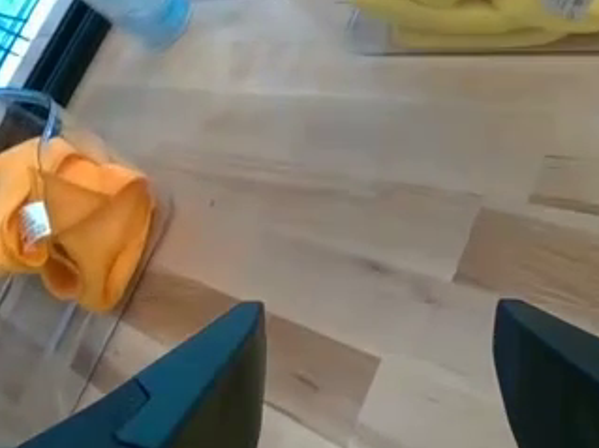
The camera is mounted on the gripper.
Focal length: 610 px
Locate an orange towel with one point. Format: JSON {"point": [66, 222]}
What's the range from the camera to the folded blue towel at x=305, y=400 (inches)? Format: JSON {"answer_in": null}
